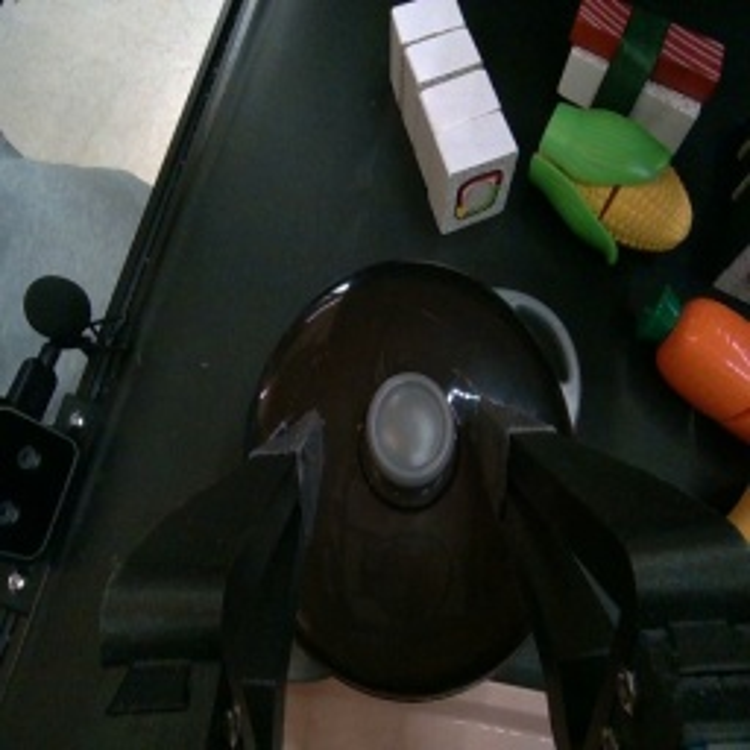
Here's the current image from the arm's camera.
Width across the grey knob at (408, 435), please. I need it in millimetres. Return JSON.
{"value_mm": 32}
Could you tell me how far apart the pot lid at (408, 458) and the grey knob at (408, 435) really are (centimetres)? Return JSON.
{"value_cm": 0.6}
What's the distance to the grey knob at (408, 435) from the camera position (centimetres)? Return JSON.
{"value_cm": 16.2}
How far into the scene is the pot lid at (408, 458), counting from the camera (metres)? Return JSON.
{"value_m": 0.160}
